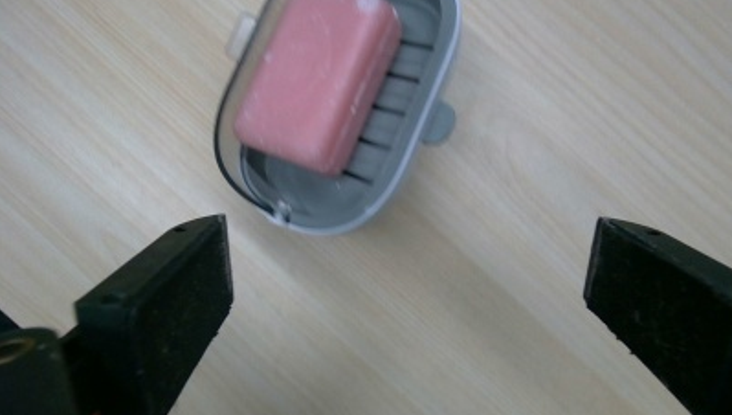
[request] How far away from the viewer does the point at (276, 112) sit in m? Round it.
[reply] 0.17 m
[request] Compute the depth of the point at (672, 158) in camera coordinates. Report lengths in m. Round it.
[reply] 0.23 m
[request] the camera and the point at (589, 100) less than 0.5 m apart? (Y/N)
[reply] Y
